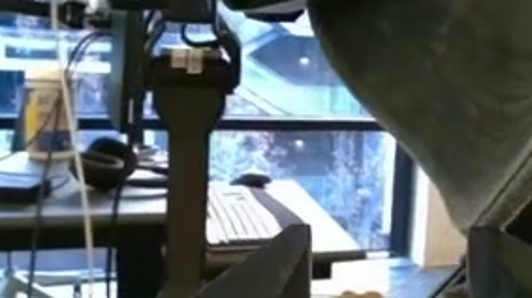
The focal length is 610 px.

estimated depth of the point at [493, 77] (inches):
6.1
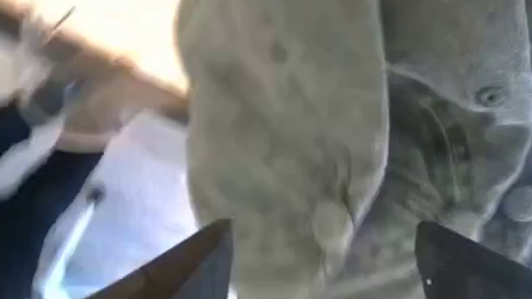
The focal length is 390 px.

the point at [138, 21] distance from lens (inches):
11.5
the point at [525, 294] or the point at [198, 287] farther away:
point at [198, 287]
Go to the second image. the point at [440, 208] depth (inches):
5.3
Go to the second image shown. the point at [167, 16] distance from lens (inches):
11.3
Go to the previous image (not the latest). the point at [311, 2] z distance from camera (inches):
8.5
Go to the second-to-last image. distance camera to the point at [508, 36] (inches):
6.0
